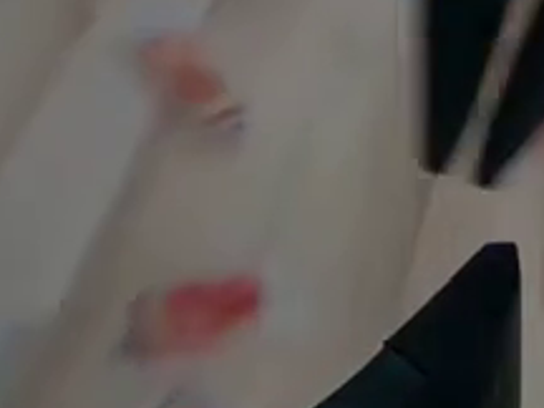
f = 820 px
depth to pixel [49, 288]:
37.0 centimeters
pixel [270, 253] farther than pixel [431, 124] by:
21.1 centimeters
Euclidean distance pixel [308, 391] to pixel [270, 253]:
6.5 centimeters
